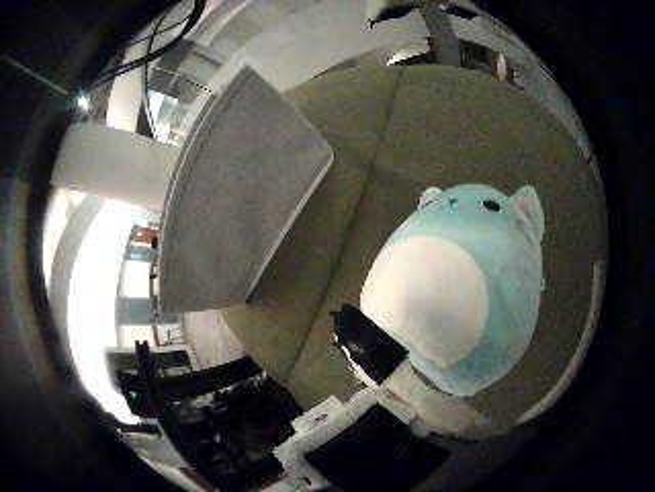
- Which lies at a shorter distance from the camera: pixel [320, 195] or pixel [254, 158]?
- pixel [254, 158]
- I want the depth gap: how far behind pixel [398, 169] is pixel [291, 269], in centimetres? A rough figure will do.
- 7 cm
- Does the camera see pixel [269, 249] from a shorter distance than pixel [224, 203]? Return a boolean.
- false
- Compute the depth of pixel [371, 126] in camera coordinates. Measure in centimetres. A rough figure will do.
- 19 cm
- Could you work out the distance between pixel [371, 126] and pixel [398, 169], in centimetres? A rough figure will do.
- 9 cm
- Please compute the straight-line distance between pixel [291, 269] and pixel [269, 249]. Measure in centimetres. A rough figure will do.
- 5 cm
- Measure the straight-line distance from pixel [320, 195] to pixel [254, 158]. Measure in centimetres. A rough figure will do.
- 11 cm
